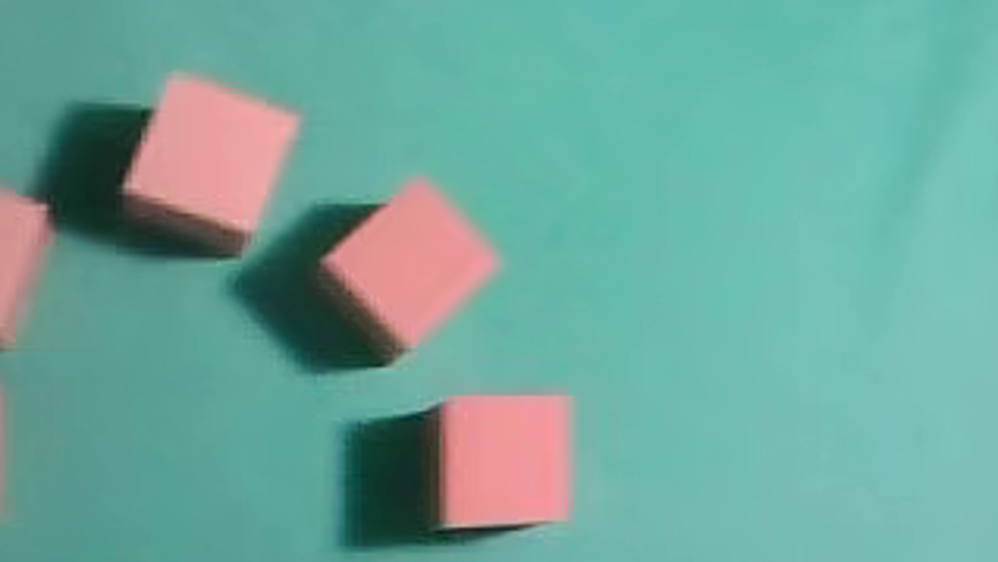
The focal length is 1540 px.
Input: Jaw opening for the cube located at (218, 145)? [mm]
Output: The cube located at (218, 145) is approximately 30 mm in width.
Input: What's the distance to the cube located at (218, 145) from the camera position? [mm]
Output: Looking through the camera, the cube located at (218, 145) is about 360 mm away.
